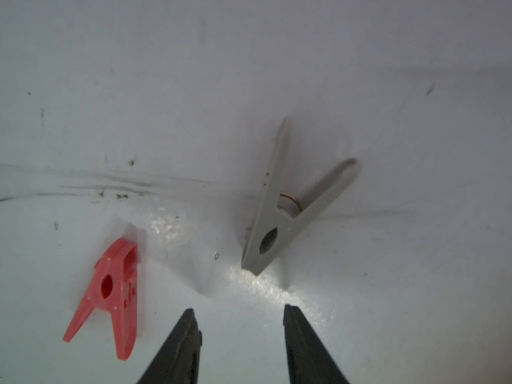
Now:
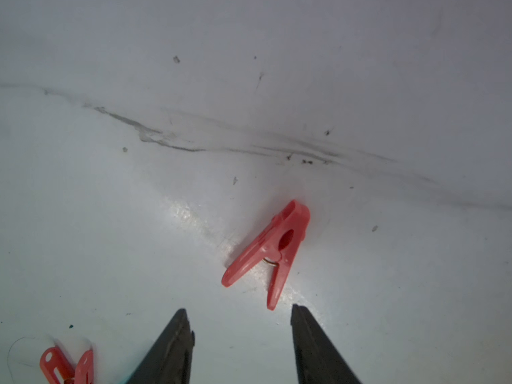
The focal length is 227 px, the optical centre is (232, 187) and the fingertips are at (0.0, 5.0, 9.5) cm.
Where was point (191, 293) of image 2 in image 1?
[32, 356]
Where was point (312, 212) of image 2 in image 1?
[143, 248]
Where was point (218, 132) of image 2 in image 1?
[20, 177]
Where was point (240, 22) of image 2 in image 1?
[0, 57]
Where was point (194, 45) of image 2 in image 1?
out of view
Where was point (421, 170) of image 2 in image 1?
[242, 188]
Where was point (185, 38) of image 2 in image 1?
out of view
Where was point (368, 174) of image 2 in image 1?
[189, 200]
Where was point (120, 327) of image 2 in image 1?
out of view
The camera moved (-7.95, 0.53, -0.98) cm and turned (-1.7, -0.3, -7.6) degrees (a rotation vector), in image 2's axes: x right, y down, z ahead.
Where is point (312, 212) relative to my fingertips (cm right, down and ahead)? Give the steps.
Same point in image 1: (143, 248)
Lens distortion: small
With the camera's turn undone = (143, 248) rotated by (1.7, 0.3, 7.6) degrees = (138, 229)
Disparity in x = 138 - 312 = -174 px
Pixels from centre = 138 - 232 = -94 px
Depth = (focal length * move right - pixels from centre * move ahead) / disparity = (227 * (-7.95) - (-94) * (-0.98)) / (-174) = (-1804.65 - 92.12) / (-174) = -1896.77 / (-174) = 10.9 cm
Right of the camera = (x - centre x) * depth / focal length = (312 - 232) * 10.9 / 227 = 3.8 cm
Down from the camera = (y - centre y) * depth / focal length = (212 - 187) * 10.9 / 227 = 1.2 cm
Offset = (right, down, depth) - fingertips = (3.8, 1.2, 10.9) - (0.0, 5.0, 9.5) = (3.8, -3.8, 1.4) cm
If I closed now, would that point be between the fingertips? no
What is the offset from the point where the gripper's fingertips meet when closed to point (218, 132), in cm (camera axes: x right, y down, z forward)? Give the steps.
Same point in image 1: (20, 177)
Lens distortion: small
With the camera's turn undone = (20, 177) rotated by (1.7, 0.3, 7.6) degrees = (25, 142)
Disparity in x = 25 - 218 = -193 px
Pixels from centre = 25 - 232 = -207 px
Depth = (focal length * move right - pixels from centre * move ahead) / disparity = (227 * (-7.95) - (-207) * (-0.98)) / (-193) = (-1804.65 - 202.86) / (-193) = -2007.51 / (-193) = 10.4 cm
Right of the camera = (x - centre x) * depth / focal length = (218 - 232) * 10.4 / 227 = -0.6 cm
Down from the camera = (y - centre y) * depth / focal length = (132 - 187) * 10.4 / 227 = -2.5 cm
Offset = (right, down, depth) - fingertips = (-0.6, -2.5, 10.4) - (0.0, 5.0, 9.5) = (-0.6, -7.5, 0.9) cm
If I closed now, would that point be between the fingertips? no
